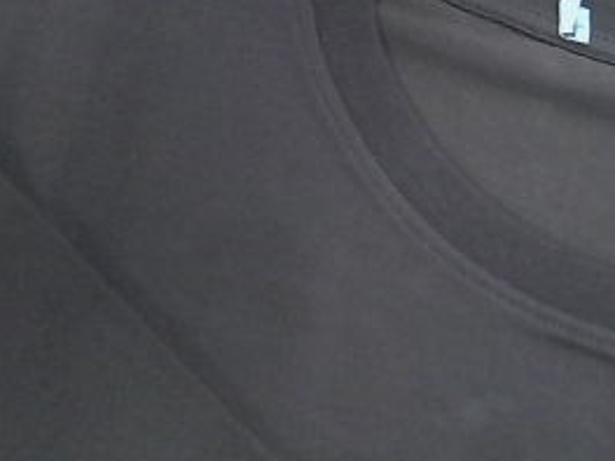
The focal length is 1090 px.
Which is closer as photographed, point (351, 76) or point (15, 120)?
point (15, 120)

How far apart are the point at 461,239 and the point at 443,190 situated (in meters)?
0.013

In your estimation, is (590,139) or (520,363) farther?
(590,139)

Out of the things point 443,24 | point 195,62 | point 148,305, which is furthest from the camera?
point 443,24

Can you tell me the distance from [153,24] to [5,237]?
6.5 centimetres

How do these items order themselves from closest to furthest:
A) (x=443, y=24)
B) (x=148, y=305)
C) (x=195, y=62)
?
(x=148, y=305)
(x=195, y=62)
(x=443, y=24)

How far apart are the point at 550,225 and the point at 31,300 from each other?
0.130m

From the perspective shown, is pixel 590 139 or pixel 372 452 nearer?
pixel 372 452

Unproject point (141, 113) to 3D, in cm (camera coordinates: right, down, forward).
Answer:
(-4.0, -2.8, 26.2)

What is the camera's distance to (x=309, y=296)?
10.21 inches

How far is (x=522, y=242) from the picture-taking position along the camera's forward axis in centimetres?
27.7

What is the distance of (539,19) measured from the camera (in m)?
0.297

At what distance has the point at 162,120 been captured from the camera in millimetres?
263

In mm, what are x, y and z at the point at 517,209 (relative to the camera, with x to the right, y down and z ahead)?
(54, -6, 281)

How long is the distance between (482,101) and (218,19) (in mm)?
73

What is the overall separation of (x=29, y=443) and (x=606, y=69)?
0.179 meters

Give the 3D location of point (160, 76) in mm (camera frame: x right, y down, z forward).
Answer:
(-36, -38, 266)

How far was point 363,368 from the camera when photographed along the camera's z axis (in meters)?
0.258

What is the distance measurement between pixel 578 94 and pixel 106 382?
0.146 meters

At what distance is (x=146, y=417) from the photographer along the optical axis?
0.242 metres

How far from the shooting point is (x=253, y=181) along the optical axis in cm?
26.4

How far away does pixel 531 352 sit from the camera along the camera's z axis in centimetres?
26.9

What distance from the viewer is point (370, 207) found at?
0.886ft
